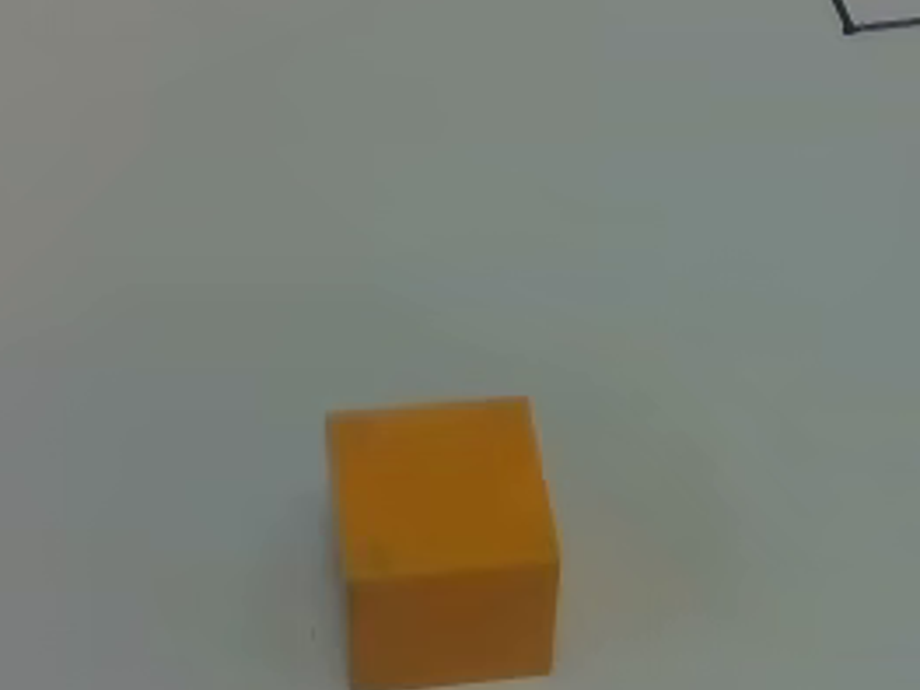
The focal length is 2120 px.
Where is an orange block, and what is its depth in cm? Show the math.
Position in the image: (446, 534)
Endpoints: (435, 408), (459, 680)
Size in the image = √((459 - 435)² + (680 - 408)²) = 273 px
Physical size ≈ 5.3 cm
Depth = focal length · physical size / size in the image = 2120 · 5.3 / 273 = 41.2 cm
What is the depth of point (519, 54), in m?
0.52
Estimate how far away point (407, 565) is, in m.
0.38
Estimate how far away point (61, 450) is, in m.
0.45
